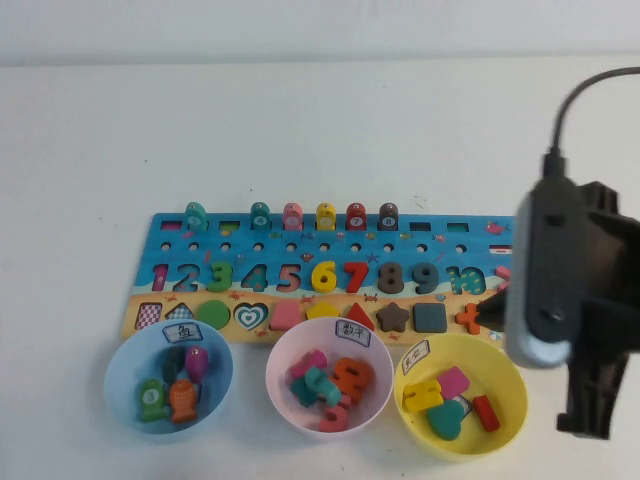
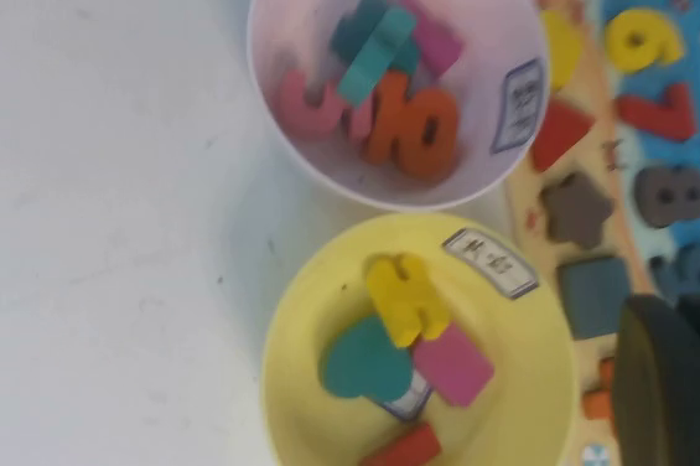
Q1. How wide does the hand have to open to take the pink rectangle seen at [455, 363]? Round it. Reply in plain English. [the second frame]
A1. Looks like 1 inch.

